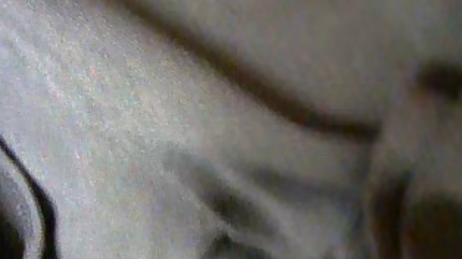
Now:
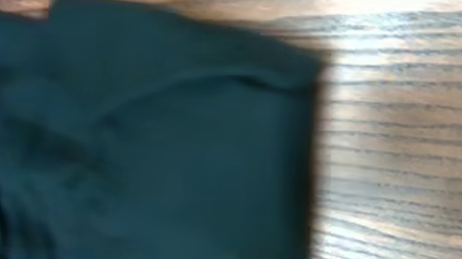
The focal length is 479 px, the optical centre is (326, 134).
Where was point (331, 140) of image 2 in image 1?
out of view
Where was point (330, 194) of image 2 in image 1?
out of view
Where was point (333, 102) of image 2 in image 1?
out of view
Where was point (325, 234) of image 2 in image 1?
out of view
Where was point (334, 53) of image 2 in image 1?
out of view
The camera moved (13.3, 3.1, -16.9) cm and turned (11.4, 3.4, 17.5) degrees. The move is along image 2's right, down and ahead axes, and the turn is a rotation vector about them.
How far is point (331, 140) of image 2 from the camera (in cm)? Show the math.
Same point in image 1: out of view, so can't triangulate
Depth by eye ≈ 25.7 cm
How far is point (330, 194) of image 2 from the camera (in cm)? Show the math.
Same point in image 1: out of view, so can't triangulate
Depth by eye ≈ 26.3 cm
